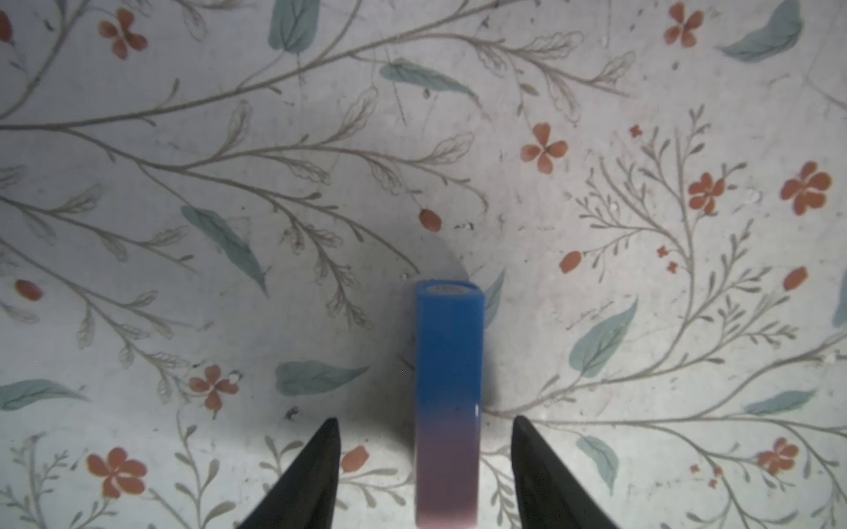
the blue-to-pink square lipstick tube near [454, 463] L-R distance from jaws: Right: 0.9 cm
